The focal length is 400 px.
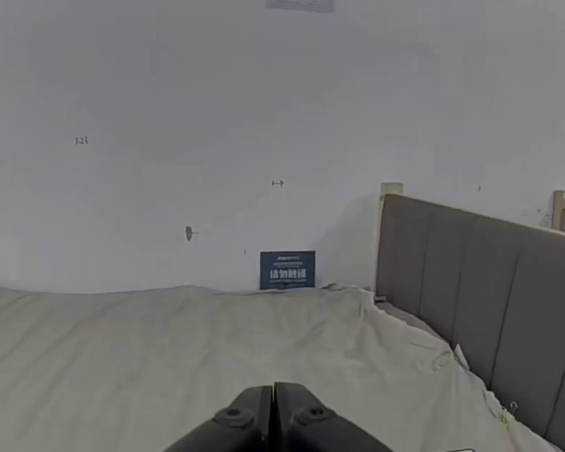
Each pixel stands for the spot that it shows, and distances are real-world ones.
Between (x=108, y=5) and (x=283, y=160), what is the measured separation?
2.448ft

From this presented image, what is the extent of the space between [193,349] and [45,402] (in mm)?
326

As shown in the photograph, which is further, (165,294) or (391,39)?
(391,39)

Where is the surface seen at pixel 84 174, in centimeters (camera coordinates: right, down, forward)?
(-60.6, -15.3, 113.1)

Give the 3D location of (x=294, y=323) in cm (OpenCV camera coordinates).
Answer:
(2.8, 23.3, 94.9)

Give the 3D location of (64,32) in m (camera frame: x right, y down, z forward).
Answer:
(-0.680, -0.600, 1.045)

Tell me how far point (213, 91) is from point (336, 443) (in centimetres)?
119.2

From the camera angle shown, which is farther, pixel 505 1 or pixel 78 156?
pixel 505 1

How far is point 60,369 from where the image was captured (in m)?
0.667

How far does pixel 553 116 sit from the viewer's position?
136.3 cm

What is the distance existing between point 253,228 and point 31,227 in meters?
0.718

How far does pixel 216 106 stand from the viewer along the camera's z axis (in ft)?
3.827

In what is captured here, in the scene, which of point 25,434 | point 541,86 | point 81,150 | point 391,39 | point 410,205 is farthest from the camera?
point 541,86

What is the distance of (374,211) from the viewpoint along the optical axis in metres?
1.299

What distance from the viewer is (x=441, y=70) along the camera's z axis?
125.9 centimetres

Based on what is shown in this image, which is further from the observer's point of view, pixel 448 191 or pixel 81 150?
pixel 448 191

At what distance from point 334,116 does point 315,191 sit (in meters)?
0.243

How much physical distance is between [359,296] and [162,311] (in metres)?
0.539

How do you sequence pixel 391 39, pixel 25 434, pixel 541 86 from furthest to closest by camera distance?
1. pixel 541 86
2. pixel 391 39
3. pixel 25 434

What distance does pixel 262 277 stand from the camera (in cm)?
127.2

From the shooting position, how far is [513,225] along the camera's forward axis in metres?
0.606

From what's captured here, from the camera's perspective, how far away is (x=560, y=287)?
0.472 metres

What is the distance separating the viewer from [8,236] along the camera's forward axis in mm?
1113
